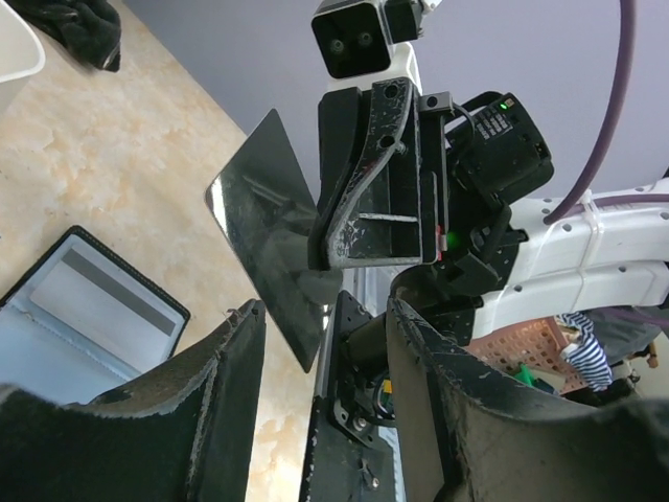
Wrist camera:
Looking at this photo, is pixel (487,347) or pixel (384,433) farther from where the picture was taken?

Pixel (487,347).

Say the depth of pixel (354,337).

485 millimetres.

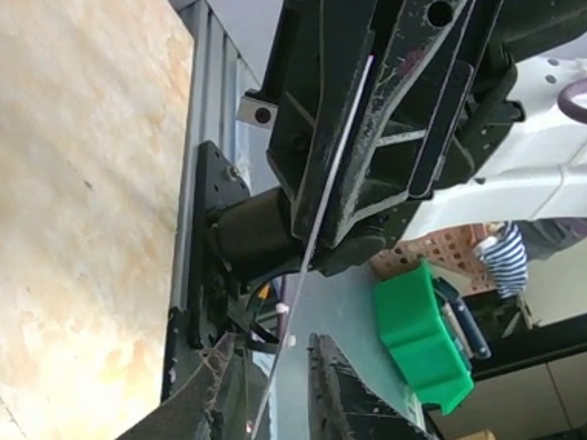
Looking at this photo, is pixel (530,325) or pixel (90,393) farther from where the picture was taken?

Pixel (530,325).

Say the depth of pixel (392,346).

849 millimetres.

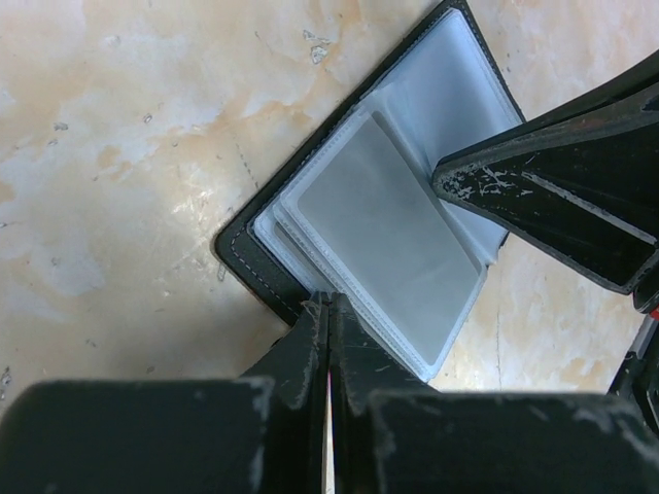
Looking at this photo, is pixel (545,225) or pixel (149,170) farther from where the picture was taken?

Pixel (545,225).

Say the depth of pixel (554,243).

165 millimetres.

